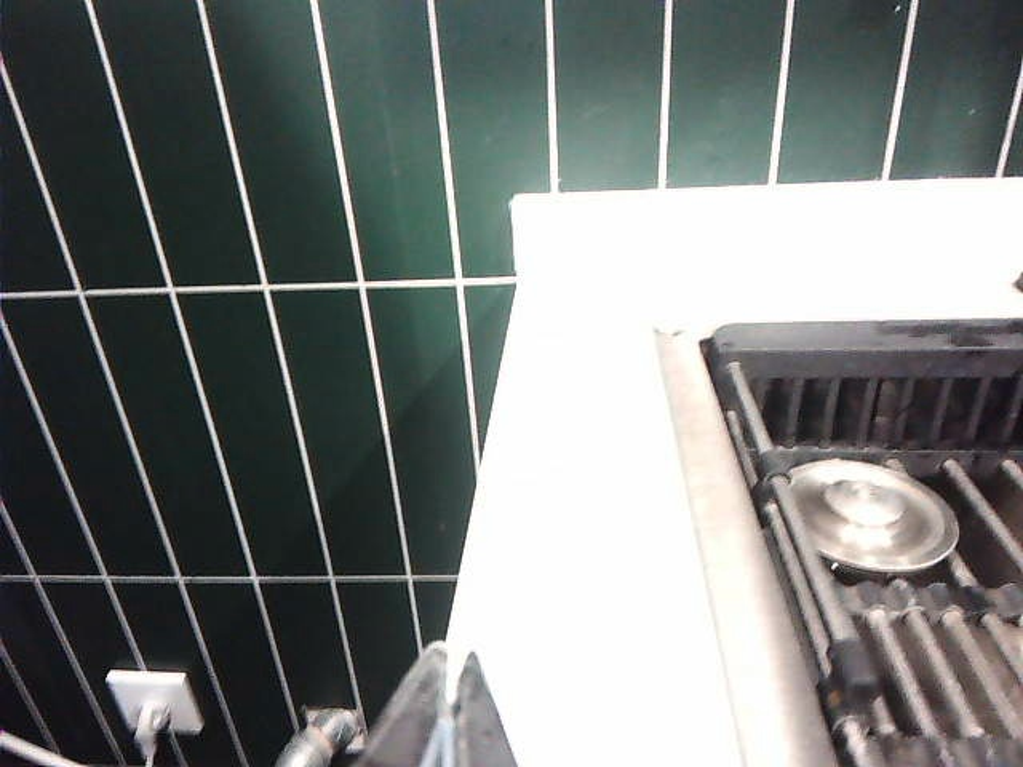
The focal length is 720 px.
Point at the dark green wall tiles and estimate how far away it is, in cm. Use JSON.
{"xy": [242, 401], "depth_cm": 63.1}
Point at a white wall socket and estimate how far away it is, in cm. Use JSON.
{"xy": [154, 697], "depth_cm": 81.1}
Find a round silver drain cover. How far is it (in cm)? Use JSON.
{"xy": [871, 512], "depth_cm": 36.1}
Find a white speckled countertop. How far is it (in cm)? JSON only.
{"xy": [592, 529], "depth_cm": 28.2}
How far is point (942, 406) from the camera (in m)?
0.411
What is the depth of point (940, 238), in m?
0.520
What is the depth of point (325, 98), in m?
0.511
